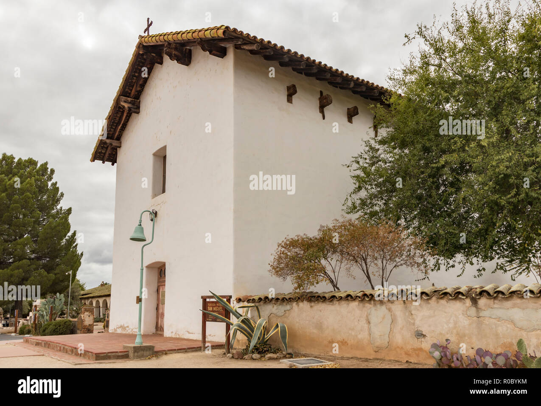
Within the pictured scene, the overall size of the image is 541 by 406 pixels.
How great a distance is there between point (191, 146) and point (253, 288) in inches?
177

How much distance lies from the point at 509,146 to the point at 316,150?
16.5 feet

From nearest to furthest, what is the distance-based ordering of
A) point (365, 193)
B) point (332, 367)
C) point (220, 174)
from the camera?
point (332, 367) < point (220, 174) < point (365, 193)

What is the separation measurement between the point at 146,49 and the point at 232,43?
450 cm

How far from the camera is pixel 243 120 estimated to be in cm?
1064

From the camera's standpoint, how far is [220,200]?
1044 cm

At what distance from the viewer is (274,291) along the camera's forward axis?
33.6 feet

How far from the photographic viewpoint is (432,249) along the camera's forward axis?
32.8 ft

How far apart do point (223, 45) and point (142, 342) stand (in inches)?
286

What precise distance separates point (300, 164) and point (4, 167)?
30797 mm

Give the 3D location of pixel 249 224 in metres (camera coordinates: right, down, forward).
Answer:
(-0.51, 0.51, 10.18)

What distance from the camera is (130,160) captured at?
15.5 meters

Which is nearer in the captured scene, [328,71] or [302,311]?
[302,311]

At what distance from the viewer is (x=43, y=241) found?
103 ft

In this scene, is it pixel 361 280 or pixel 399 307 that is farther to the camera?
pixel 361 280

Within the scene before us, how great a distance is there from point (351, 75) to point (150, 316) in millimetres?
9368

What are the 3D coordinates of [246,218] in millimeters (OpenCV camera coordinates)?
(-578, 380, 10159)

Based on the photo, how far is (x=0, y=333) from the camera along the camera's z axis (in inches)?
1022

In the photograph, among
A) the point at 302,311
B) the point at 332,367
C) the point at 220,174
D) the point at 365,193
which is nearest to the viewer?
the point at 332,367

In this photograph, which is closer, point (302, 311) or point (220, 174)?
point (302, 311)

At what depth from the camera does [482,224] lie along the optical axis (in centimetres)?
960

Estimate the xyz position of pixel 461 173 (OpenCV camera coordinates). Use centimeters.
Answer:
(472, -74, 1046)

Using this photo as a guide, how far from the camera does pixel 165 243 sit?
40.3 ft
